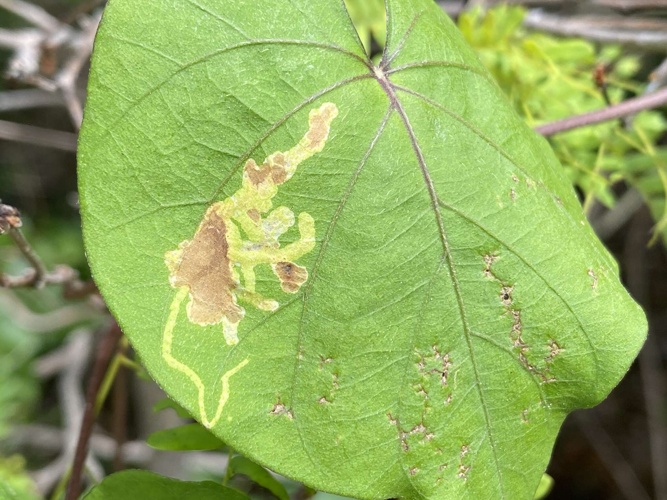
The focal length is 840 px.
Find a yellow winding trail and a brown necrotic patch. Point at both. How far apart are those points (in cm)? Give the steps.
Yellow winding trail: pixel (189, 370), depth ≈ 11.0 cm
Brown necrotic patch: pixel (207, 273), depth ≈ 11.3 cm
Offset in the image plane ≈ 1.3 cm
Depth offset = 11.3 − 11.0 = 0.3 cm
Distance = √(offset in the image plane² + depth offset²) = √(1.3² + 0.3²) = 1.3 cm
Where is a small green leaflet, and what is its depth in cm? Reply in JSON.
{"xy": [184, 438], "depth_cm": 13.4}
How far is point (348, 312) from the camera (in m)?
0.115
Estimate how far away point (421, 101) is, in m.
0.119
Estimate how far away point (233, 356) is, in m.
0.112
